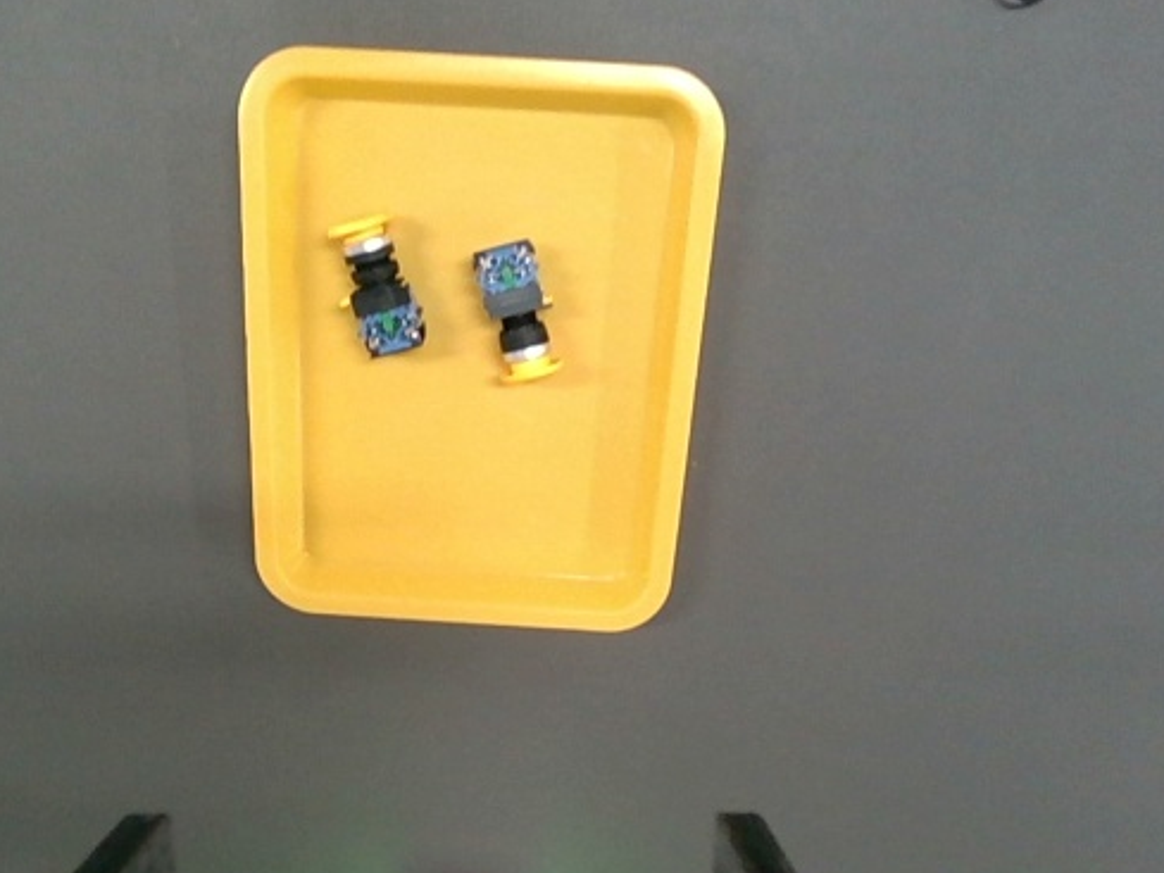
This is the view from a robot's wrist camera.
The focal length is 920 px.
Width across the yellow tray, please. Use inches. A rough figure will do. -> Somewhere near 10 inches.
